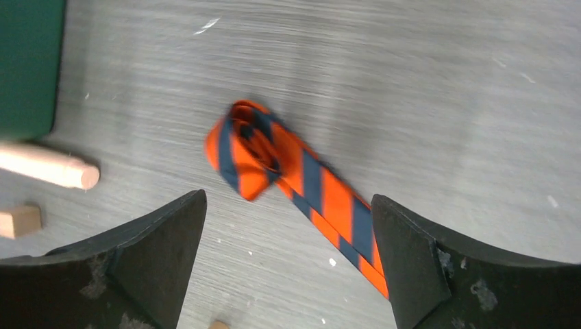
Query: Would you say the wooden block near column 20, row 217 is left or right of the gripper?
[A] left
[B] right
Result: A
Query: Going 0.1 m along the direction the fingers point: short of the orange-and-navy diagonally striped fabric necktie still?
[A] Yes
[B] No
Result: B
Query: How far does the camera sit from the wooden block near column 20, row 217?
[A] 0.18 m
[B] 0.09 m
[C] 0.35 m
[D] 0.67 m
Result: C
